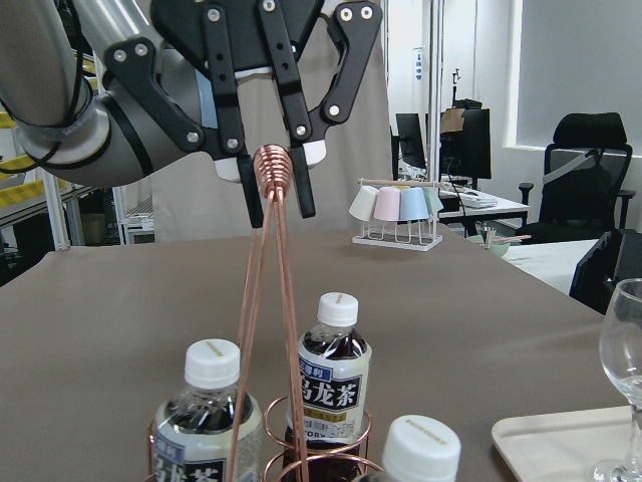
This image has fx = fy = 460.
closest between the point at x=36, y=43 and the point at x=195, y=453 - The point at x=195, y=453
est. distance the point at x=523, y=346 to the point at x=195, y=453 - 59 cm
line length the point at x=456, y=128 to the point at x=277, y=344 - 183 cm
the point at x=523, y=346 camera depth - 71 cm
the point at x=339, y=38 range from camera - 23 cm
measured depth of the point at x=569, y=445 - 49 cm
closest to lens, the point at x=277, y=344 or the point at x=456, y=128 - The point at x=277, y=344
